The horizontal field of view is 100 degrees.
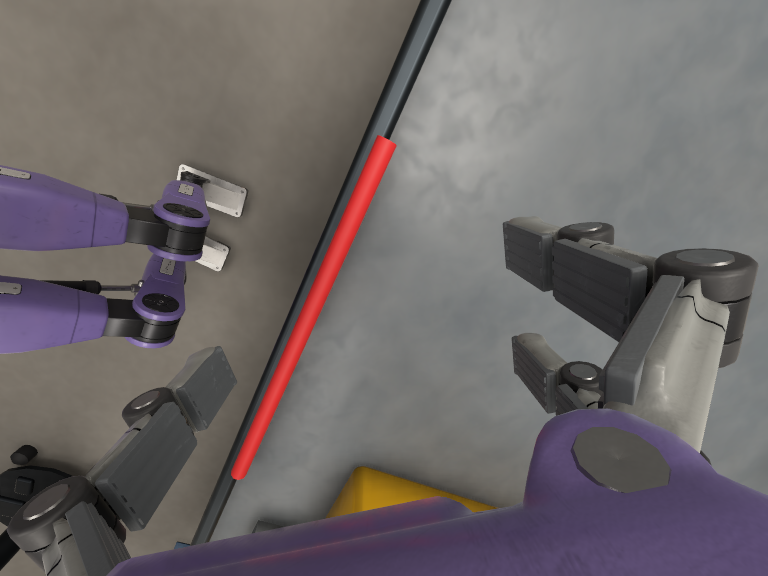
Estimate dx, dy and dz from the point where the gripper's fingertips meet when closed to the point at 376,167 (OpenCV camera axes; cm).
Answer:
(0.1, -11.9, 11.8)

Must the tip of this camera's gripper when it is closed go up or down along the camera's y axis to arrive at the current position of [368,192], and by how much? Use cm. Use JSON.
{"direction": "up", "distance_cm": 10.1}

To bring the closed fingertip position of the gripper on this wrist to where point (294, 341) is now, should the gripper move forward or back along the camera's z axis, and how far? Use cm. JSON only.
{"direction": "forward", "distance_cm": 16.9}

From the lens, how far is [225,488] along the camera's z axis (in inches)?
15.78

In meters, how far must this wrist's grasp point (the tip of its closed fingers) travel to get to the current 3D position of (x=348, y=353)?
0.22

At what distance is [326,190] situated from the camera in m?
1.05

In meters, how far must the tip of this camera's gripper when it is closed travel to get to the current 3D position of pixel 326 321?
0.20

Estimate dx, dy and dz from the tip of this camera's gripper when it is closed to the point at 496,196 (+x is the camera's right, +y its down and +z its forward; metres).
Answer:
(0.114, -0.107, 0.159)

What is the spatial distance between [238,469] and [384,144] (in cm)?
38.0

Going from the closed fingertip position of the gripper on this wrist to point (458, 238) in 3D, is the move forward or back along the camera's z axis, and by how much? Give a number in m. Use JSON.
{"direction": "forward", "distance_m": 0.171}

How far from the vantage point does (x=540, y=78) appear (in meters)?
0.27

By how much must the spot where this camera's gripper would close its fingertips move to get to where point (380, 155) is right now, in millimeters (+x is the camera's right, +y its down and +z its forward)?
(5, -128, 115)

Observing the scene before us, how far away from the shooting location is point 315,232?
43.33 inches

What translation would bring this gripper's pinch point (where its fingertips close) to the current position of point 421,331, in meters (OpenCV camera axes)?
(0.048, 0.027, 0.204)

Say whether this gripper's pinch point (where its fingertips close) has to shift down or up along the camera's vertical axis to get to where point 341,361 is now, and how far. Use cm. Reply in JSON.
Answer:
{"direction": "down", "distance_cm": 6.1}

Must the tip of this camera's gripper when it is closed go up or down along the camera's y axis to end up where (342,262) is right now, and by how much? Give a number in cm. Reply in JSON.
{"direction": "up", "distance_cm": 4.4}

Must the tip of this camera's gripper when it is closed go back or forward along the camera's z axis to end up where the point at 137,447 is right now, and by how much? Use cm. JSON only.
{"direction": "back", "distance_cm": 5.3}

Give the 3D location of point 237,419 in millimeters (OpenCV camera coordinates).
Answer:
(-617, 554, 1355)
